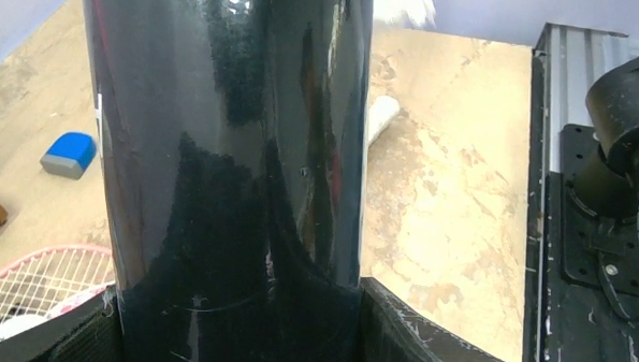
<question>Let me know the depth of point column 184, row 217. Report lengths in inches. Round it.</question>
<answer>4 inches.</answer>
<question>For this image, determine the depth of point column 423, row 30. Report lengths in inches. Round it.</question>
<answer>26 inches.</answer>
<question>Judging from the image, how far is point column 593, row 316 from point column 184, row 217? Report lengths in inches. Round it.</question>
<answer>16 inches.</answer>
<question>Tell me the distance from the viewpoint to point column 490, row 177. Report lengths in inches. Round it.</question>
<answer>20 inches.</answer>
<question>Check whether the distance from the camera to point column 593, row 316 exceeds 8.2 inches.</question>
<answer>Yes.</answer>
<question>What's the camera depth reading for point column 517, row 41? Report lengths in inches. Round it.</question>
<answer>27 inches.</answer>
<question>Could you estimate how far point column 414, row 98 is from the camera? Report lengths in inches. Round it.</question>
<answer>23 inches.</answer>
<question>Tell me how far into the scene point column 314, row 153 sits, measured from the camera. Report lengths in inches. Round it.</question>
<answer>4 inches.</answer>
